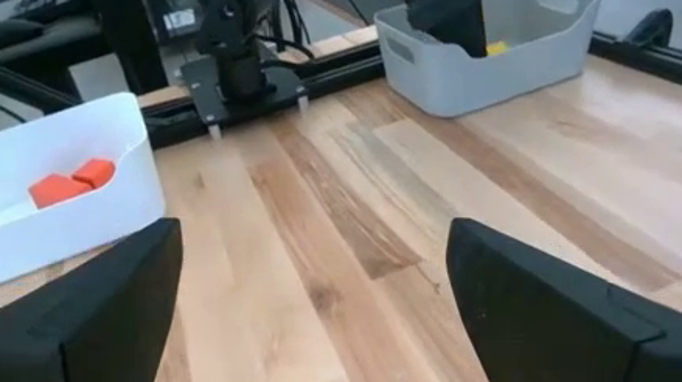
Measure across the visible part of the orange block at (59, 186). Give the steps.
Real size ≈ 4.3 cm
Edge pixels: (33, 197), (76, 180)
Apparent size = √((76 − 33)² + (197 − 180)²) = 46 px
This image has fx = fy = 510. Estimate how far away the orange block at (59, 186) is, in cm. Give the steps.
Distance from the camera = focal length × real size / apparent size = 510 × 4.3 / 46 = 47.7 cm
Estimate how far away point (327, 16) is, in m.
3.428
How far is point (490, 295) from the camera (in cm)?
8.9
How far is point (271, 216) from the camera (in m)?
0.428
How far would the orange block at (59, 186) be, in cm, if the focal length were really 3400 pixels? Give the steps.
Distance from the camera = focal length × real size / apparent size = 3400 × 4.3 / 46 = 317.8 cm
